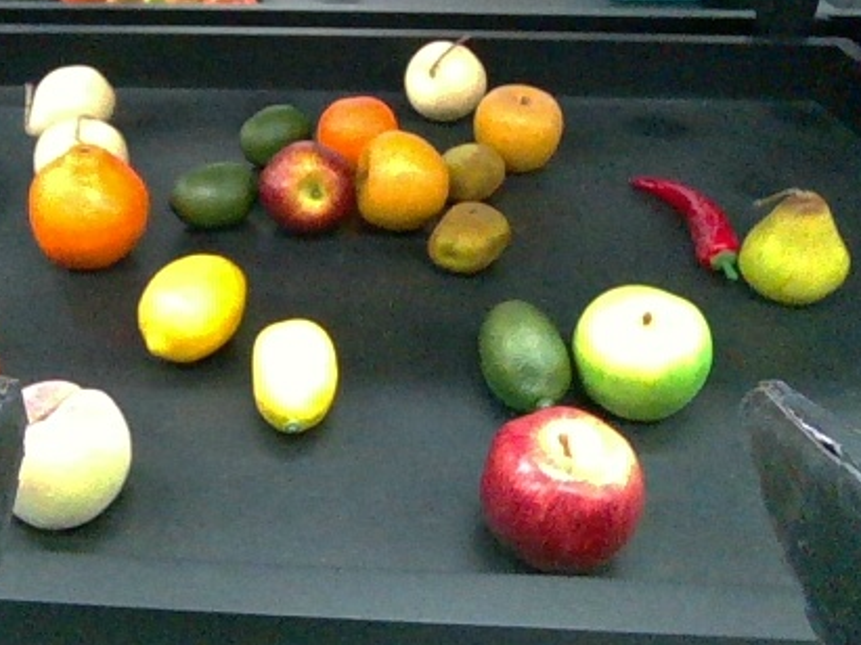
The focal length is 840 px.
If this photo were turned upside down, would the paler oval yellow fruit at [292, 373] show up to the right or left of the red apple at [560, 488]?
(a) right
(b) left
(a) right
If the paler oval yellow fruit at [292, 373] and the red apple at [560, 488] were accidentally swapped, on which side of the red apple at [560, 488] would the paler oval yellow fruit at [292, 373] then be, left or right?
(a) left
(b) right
(b) right
